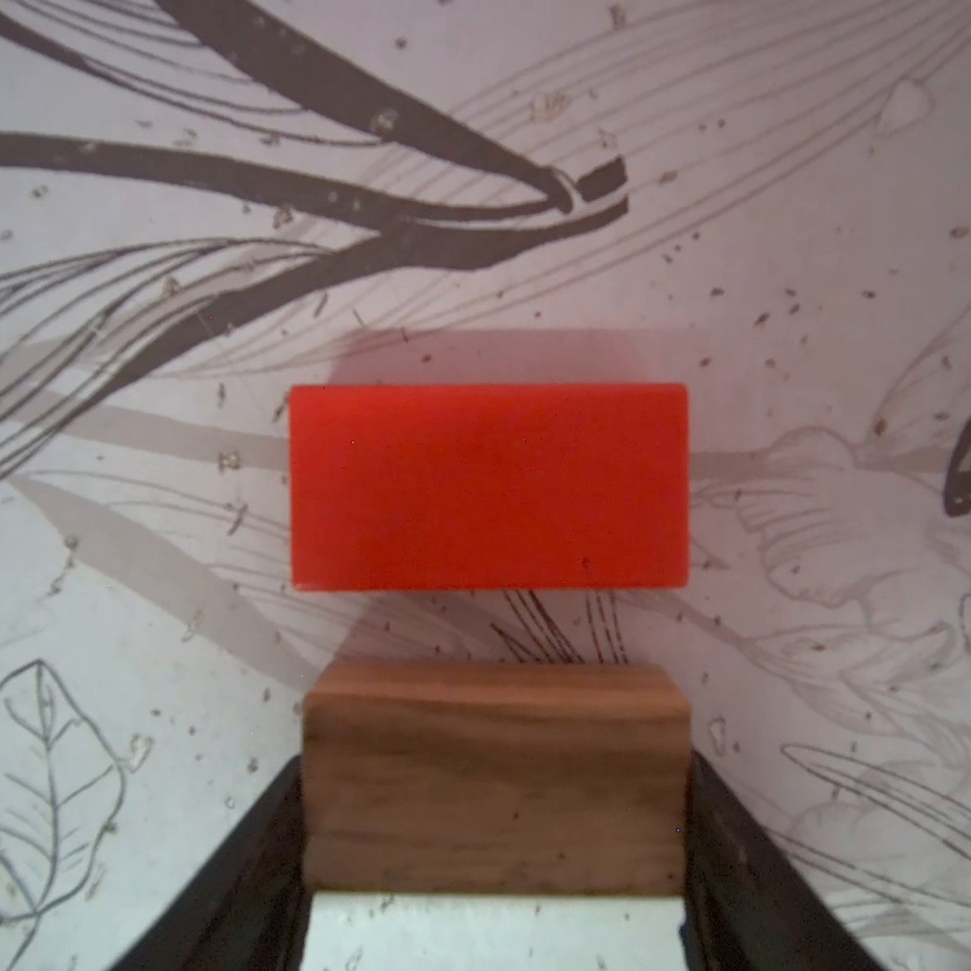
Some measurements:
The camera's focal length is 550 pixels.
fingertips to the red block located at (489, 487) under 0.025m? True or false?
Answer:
False
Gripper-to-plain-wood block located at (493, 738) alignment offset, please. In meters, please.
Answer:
left 0.001, then up 0.019
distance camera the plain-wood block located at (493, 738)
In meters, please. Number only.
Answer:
0.082
